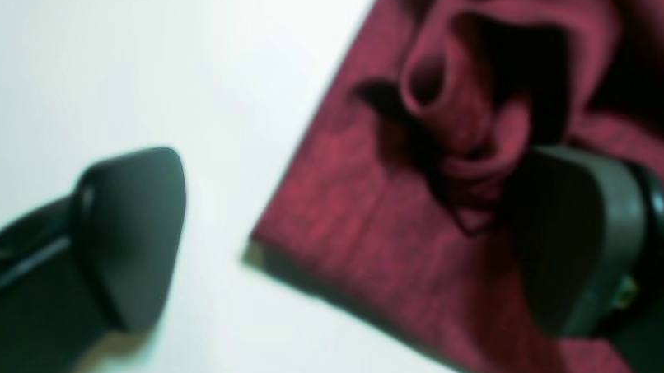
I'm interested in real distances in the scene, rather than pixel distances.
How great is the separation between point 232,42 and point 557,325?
10.7 cm

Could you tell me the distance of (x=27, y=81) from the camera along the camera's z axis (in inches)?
5.17

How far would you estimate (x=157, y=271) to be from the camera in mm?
88

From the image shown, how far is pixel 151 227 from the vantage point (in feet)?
0.281

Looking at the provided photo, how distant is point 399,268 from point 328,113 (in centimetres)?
4.1

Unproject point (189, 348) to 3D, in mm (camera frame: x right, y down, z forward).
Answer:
(-37, 43, 118)

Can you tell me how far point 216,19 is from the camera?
130 mm

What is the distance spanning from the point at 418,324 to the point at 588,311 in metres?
0.047

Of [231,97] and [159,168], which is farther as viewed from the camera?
[231,97]

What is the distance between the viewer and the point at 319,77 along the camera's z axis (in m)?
0.126

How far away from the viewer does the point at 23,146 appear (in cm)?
12.9

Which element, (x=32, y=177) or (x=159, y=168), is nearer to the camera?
(x=159, y=168)

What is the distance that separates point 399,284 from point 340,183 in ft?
0.098

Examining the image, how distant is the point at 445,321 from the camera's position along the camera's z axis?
0.359ft

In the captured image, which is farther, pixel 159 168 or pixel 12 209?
pixel 12 209

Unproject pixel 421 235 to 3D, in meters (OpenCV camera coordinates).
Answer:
(0.021, 0.012, 0.104)

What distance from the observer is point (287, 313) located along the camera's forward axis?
117 mm

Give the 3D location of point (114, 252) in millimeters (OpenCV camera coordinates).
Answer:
(-35, 11, 74)

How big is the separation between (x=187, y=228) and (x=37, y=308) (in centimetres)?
5.9

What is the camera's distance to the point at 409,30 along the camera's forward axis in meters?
0.106
